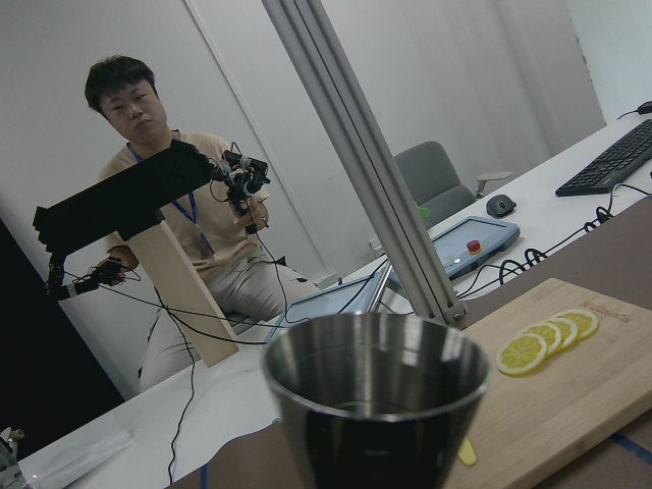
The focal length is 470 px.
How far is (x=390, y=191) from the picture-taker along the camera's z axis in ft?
2.062

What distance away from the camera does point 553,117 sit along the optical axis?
2420 mm

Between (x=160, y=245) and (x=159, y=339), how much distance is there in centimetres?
43.7

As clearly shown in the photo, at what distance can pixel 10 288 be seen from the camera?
215.9cm

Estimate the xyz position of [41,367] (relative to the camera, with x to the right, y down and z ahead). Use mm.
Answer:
(-1348, 568, 2231)

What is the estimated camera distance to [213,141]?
1.741 m

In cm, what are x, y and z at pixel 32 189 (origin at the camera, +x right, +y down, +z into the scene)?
(-138.5, -26.9, 222.1)

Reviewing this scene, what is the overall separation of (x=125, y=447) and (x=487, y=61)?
2.469 m

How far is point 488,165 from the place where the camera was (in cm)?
283.6

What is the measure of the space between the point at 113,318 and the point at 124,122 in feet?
4.007

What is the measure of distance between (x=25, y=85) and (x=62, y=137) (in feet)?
0.884

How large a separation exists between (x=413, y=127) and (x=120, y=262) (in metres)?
1.767

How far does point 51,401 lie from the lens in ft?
7.409

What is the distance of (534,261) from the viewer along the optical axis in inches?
33.11

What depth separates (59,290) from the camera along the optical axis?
1.308 m

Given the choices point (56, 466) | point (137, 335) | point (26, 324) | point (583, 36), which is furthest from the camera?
point (137, 335)

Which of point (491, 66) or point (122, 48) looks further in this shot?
point (491, 66)

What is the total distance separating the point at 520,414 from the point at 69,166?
2346 mm

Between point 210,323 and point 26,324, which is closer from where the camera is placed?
point 210,323

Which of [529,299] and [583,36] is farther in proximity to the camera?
[583,36]

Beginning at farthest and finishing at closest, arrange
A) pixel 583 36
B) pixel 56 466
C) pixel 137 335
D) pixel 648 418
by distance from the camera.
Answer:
pixel 137 335
pixel 583 36
pixel 56 466
pixel 648 418

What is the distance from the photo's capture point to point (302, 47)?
580 mm

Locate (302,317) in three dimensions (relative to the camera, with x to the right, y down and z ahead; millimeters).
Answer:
(-61, 175, 1177)
